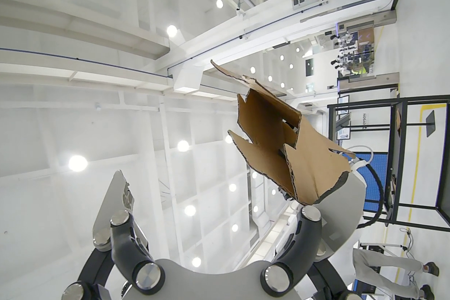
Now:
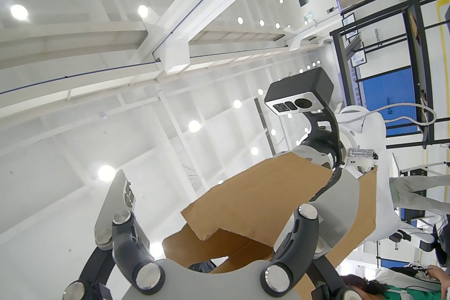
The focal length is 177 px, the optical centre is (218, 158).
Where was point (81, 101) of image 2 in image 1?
[81, 86]
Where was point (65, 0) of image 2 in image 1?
out of view
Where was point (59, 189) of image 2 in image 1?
[18, 164]
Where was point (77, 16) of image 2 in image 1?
[111, 12]
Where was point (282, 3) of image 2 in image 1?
[291, 68]
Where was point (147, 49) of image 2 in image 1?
[164, 63]
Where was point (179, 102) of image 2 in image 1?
[176, 119]
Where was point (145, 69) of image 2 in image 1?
[155, 80]
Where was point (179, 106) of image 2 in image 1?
[175, 122]
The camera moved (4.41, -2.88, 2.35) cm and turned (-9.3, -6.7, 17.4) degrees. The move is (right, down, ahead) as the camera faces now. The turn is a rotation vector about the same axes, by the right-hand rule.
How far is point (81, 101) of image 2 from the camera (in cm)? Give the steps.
Match in image 1: (81, 86)
Lens distortion: small
With the camera's turn undone = (81, 86) rotated by (9.3, 6.7, -17.4) degrees = (86, 100)
Parallax in x = 86 - 81 = 5 px, too small to triangulate
Depth ≈ 306.1 cm
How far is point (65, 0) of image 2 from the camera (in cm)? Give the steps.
Match in image 1: out of view, so can't triangulate
Depth ≈ 250.4 cm
